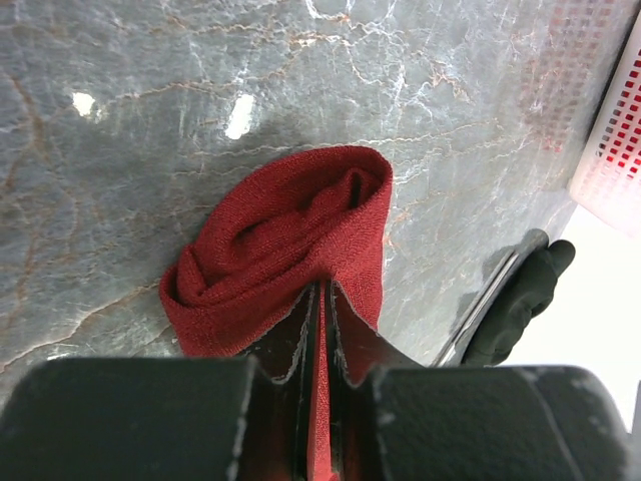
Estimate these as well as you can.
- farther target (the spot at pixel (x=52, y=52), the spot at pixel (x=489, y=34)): spot at pixel (x=489, y=34)
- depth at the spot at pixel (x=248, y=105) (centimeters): 11.4
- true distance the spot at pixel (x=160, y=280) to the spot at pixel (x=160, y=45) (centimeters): 6.5
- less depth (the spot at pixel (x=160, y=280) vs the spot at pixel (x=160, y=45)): spot at pixel (x=160, y=45)
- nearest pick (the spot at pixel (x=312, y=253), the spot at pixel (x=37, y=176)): spot at pixel (x=37, y=176)
